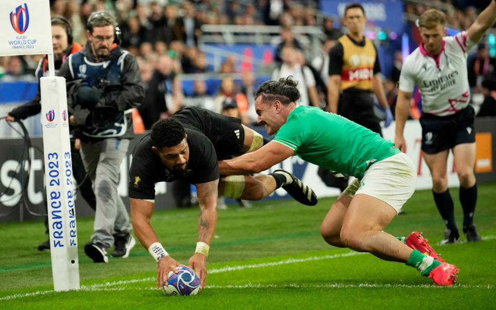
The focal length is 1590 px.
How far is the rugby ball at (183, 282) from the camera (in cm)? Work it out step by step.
Edge pixels: (163, 286), (200, 286)
Real size ≈ 29.5 cm
Size in the image = 200 - 163 = 37 px
Depth = focal length * real size / size in the image = 1590 * 29.5 / 37 = 1267.7 cm
